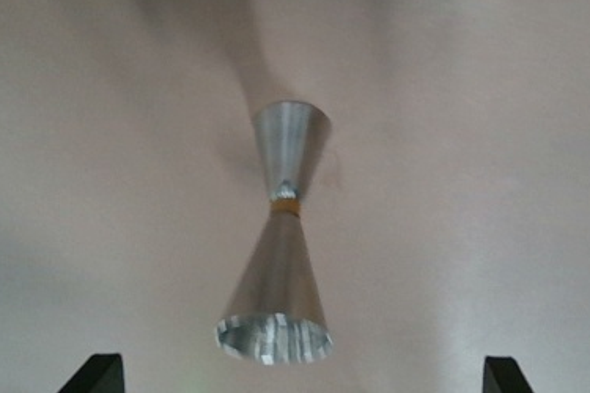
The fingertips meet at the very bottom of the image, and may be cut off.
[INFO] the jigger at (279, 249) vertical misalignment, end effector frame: up by 17mm
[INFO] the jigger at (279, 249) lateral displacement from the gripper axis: left by 16mm
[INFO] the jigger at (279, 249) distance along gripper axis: 96mm
